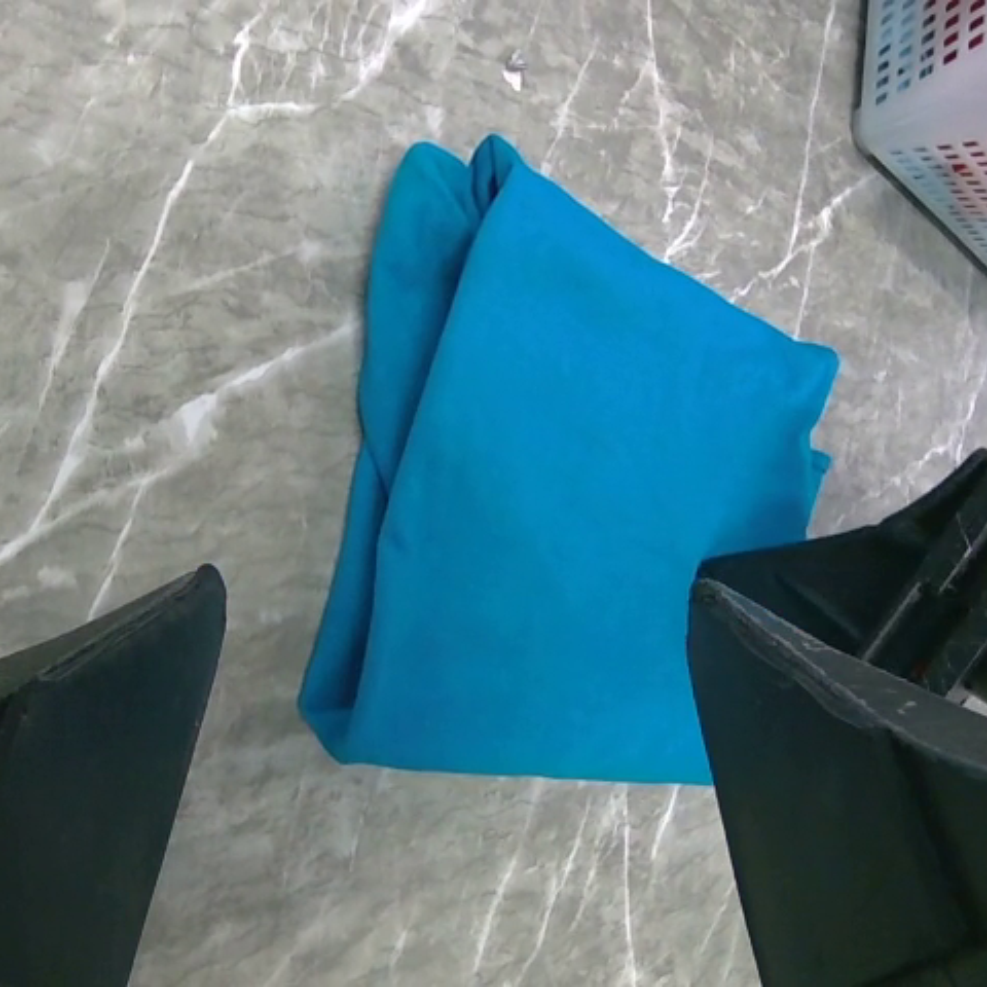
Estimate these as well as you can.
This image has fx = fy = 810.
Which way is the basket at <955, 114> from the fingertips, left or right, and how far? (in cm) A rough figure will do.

25 to the right

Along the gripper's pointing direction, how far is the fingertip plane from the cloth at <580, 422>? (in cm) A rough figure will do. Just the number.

13

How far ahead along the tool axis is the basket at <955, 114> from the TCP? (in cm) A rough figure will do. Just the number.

35

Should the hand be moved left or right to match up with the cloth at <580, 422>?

right

